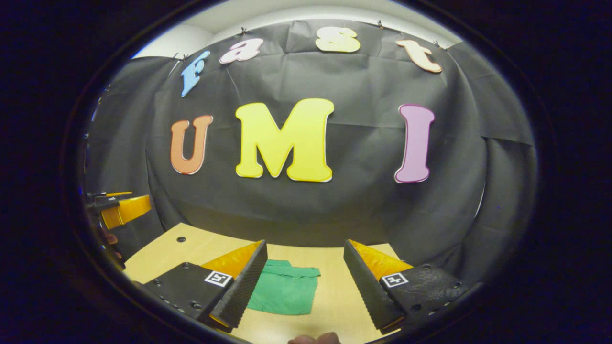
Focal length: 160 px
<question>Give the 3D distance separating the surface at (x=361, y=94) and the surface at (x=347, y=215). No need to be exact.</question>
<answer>49 cm</answer>
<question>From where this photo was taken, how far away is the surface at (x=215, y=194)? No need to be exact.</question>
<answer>54 cm</answer>
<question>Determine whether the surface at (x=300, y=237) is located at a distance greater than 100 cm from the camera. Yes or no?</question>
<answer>No</answer>
